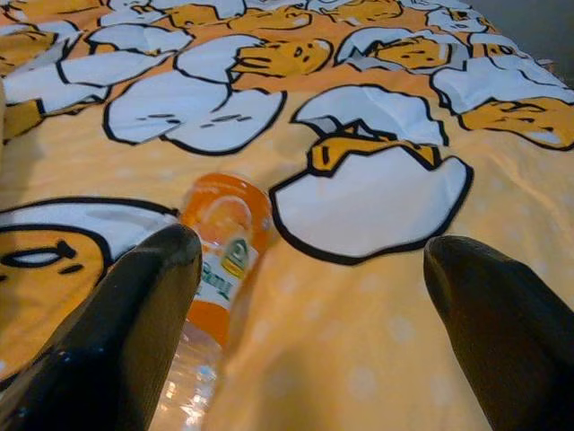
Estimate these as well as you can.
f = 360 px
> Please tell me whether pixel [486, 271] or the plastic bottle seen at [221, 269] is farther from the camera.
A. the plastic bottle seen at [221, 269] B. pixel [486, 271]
A
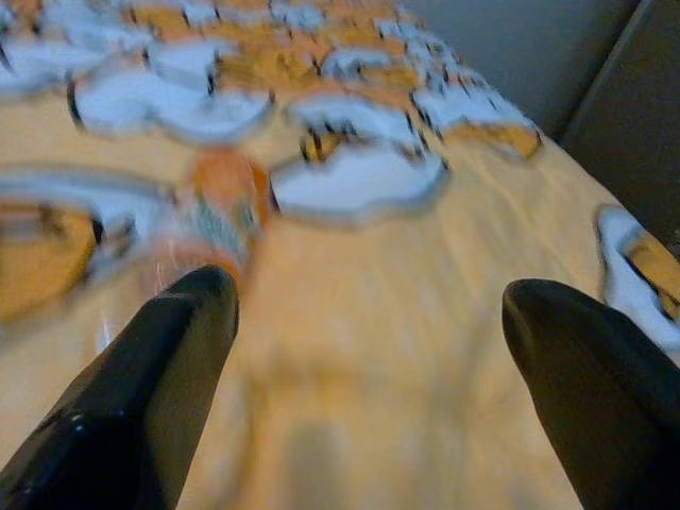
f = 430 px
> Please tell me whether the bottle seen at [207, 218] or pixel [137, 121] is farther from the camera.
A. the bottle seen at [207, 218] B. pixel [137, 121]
B
